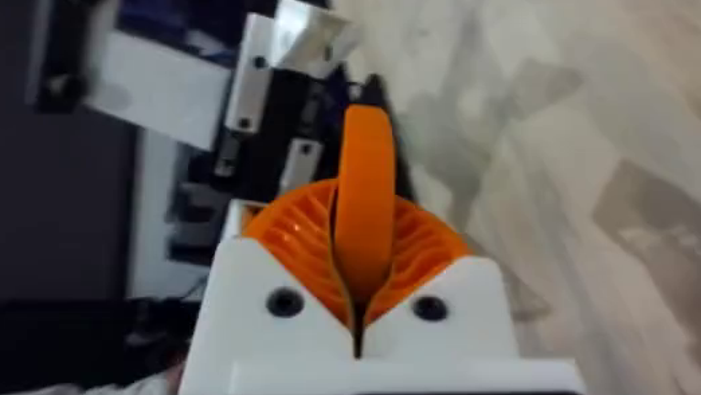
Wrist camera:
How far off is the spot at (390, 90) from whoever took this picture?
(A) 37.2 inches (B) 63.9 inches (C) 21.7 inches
(C) 21.7 inches
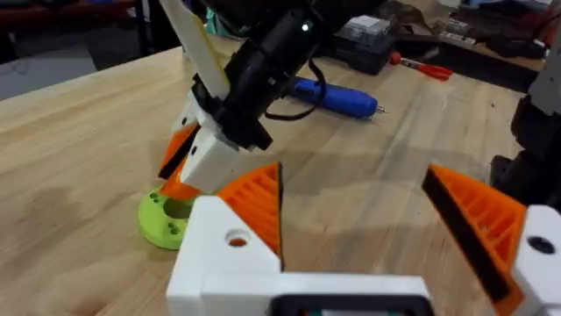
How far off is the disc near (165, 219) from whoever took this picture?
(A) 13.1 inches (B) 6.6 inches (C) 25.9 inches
(A) 13.1 inches
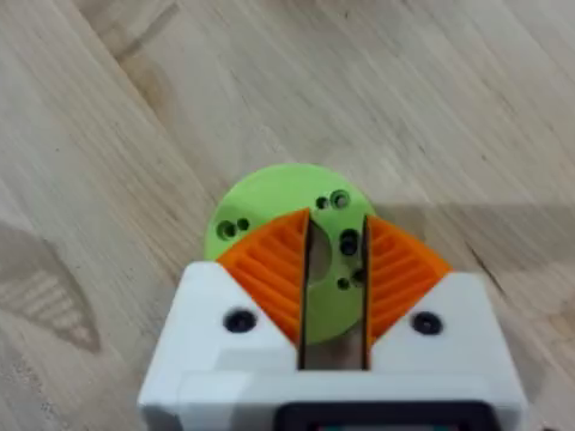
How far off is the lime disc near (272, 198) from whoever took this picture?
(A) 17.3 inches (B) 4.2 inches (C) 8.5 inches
(C) 8.5 inches
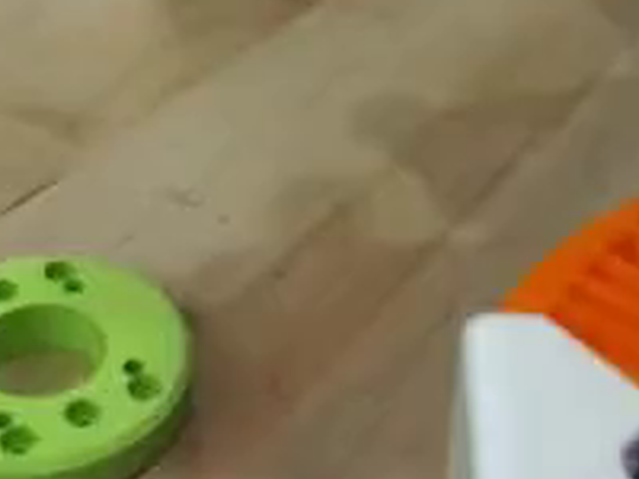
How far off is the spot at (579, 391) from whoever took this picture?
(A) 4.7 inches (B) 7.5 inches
(A) 4.7 inches
